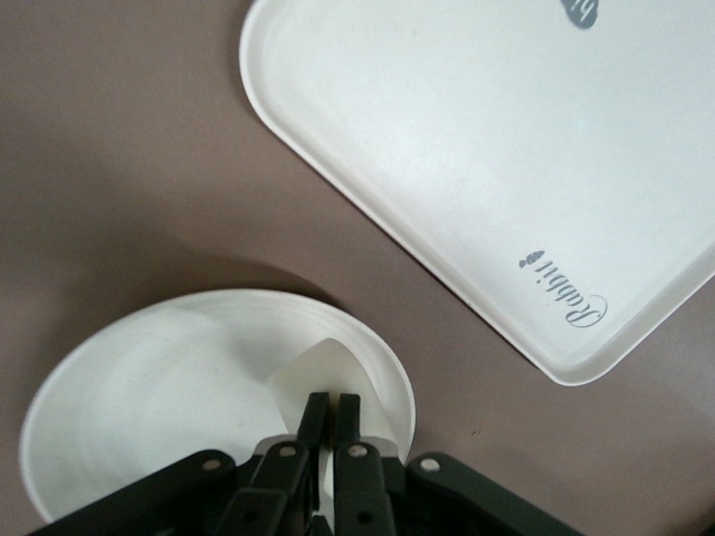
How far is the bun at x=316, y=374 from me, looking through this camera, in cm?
17.2cm.
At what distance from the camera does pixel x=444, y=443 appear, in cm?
29.5cm.
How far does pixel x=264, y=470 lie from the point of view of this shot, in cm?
11.2cm.
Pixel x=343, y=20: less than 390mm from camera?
Yes.
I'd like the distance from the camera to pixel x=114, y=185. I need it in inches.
7.2in.
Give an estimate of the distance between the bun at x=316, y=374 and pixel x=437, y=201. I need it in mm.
105mm.
